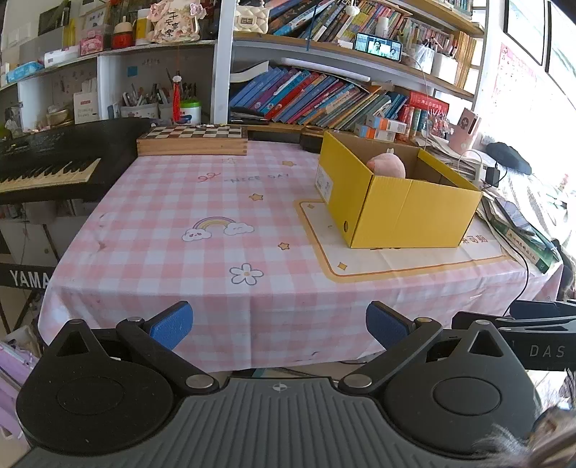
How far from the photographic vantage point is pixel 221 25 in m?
0.548

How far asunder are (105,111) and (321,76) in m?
0.741

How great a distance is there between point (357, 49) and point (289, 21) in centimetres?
23.3

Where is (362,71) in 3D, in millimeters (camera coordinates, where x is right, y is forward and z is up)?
(316, 828, 628)

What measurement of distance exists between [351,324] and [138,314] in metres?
0.286

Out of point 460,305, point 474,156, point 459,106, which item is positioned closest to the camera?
point 460,305

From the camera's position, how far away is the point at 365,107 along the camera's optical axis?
83.2 centimetres

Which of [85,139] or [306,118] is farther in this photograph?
[306,118]

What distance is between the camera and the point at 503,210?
19.85 inches

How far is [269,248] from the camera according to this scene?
36.8 centimetres

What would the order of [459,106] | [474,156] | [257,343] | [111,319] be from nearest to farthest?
[111,319], [257,343], [474,156], [459,106]

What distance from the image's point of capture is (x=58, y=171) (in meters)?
0.484

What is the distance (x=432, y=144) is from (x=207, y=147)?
27.95 inches

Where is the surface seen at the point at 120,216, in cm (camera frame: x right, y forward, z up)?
(-26.0, 38.9, 3.7)

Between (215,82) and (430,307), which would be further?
(215,82)

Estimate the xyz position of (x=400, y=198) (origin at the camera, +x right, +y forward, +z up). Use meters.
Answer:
(0.169, 0.343, 0.057)

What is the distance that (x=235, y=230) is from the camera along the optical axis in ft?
1.289

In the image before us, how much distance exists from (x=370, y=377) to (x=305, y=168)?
0.606 m

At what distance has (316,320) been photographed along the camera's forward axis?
0.340m

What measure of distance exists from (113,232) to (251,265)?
222 millimetres

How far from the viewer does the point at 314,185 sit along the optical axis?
0.553 m

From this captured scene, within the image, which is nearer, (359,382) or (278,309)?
(359,382)

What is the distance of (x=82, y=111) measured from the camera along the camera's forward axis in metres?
0.685
